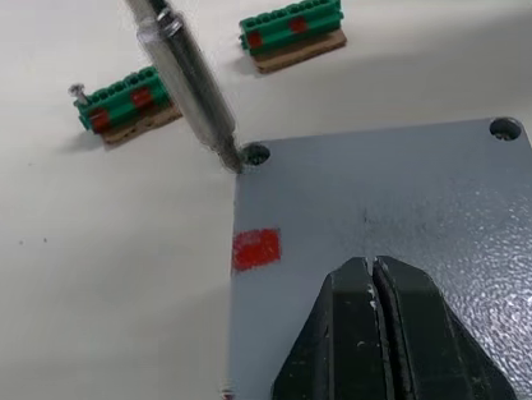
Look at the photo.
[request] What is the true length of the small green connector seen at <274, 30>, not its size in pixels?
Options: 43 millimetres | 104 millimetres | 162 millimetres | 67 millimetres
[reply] 43 millimetres
